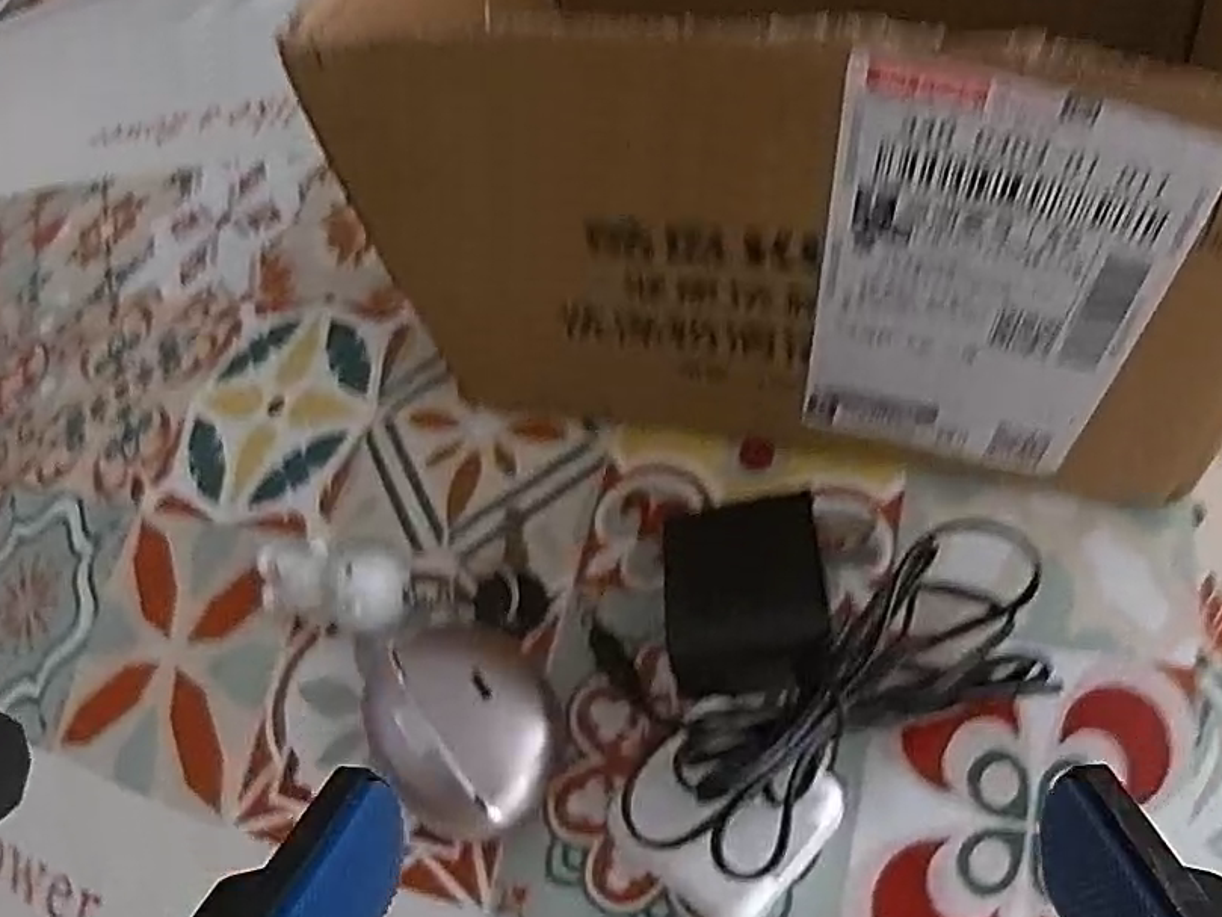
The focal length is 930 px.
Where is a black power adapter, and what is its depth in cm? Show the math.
Pixel: (742, 570)
Endpoints: (664, 608), (824, 587)
Apparent span = √((824 − 664)² + (608 − 587)²) = 161 px
Real span ≈ 4.0 cm
Depth = focal length × real span / apparent span = 930 × 4.0 / 161 = 23.1 cm
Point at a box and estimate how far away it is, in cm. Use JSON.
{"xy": [582, 79], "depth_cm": 16.5}
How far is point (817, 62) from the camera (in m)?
0.15
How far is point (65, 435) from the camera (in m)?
0.33
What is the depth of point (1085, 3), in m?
0.25
